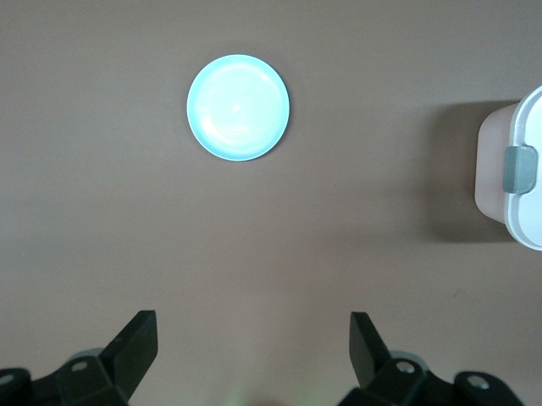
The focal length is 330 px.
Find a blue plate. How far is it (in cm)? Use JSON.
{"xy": [238, 103], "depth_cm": 59.8}
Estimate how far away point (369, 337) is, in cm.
12.4
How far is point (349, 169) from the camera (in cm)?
61.2
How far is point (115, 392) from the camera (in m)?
0.088
